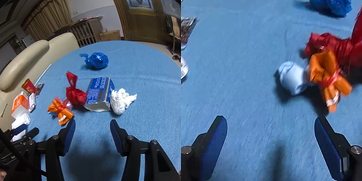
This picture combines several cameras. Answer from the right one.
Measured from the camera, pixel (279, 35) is 10.7 inches away.
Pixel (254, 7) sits 12.9 inches from the camera.
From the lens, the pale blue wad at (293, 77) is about 7.1 inches away.
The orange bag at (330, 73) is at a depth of 6.7 inches.
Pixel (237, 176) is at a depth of 6.0 inches.
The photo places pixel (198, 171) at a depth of 2.6 inches.
